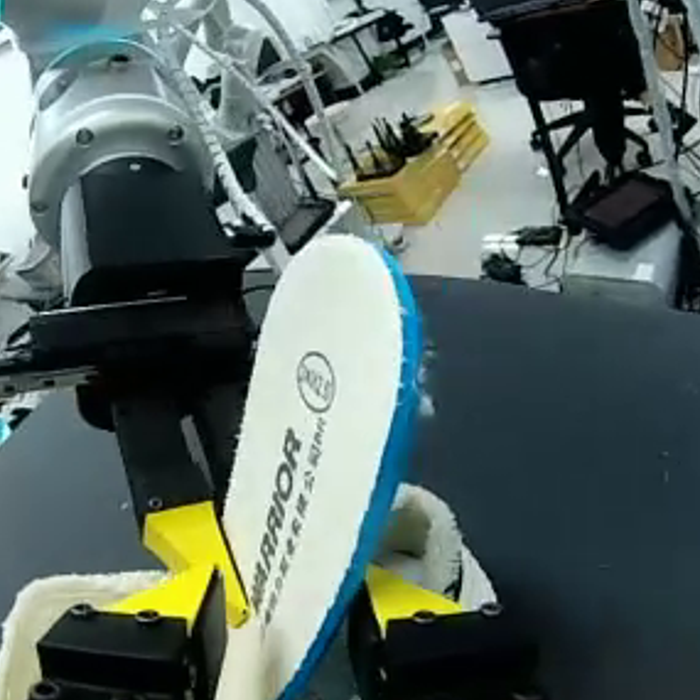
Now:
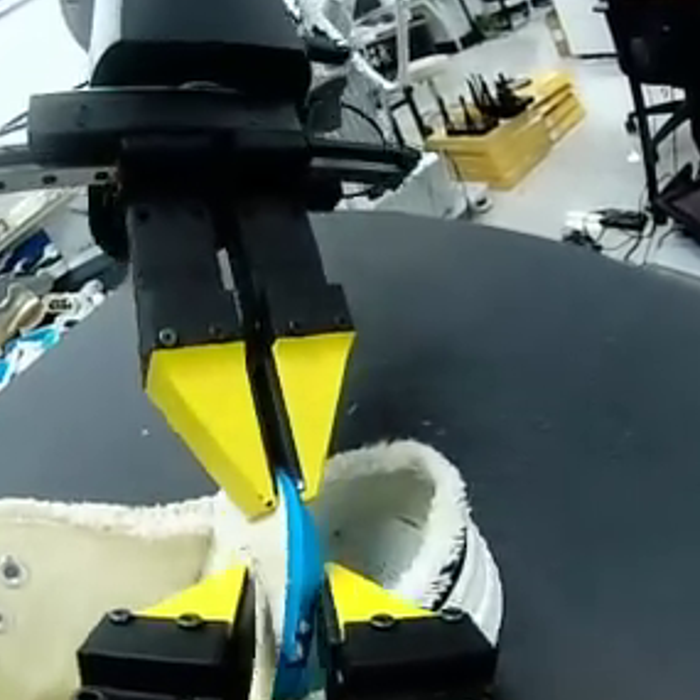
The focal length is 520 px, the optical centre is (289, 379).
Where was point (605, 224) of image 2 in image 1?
[522, 243]
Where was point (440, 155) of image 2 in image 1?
[353, 202]
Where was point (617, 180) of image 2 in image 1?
[528, 198]
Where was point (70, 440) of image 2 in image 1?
[48, 523]
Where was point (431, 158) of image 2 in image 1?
[344, 206]
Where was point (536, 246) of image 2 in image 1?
[452, 288]
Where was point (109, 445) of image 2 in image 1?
[89, 523]
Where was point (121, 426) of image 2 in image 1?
[97, 503]
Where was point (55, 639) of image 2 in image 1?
hidden
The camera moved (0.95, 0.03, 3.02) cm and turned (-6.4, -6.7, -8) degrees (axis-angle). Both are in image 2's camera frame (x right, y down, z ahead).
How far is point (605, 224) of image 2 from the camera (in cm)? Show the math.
In image 1: (522, 243)
Lens distortion: too large to triangulate
Depth by eye ≈ 146.3 cm
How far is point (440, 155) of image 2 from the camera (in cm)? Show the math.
In image 1: (353, 202)
Lens distortion: too large to triangulate
Depth by eye ≈ 170.3 cm
